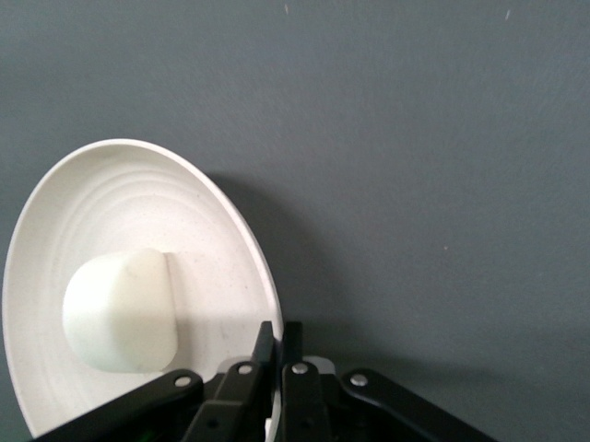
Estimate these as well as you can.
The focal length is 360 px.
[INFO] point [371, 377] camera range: 11.1 cm.
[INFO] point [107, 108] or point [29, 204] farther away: Point [107, 108].
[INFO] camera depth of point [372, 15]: 17.9 cm.
